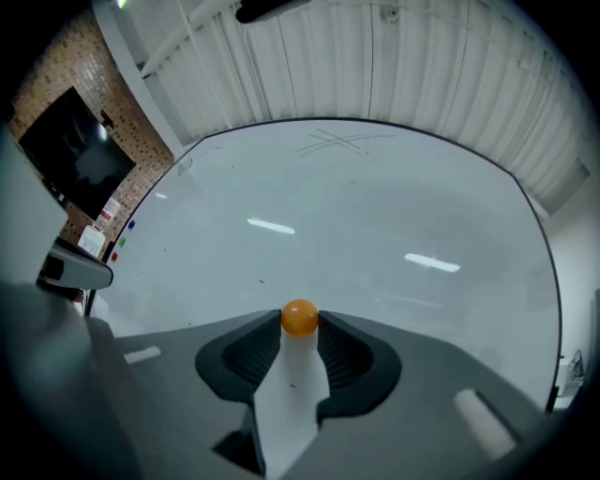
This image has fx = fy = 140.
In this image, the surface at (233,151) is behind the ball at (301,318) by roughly 20 centimeters.
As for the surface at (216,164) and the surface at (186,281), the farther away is the surface at (216,164).
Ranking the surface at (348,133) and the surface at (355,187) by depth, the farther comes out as the surface at (348,133).
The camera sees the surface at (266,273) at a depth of 14 centimeters.
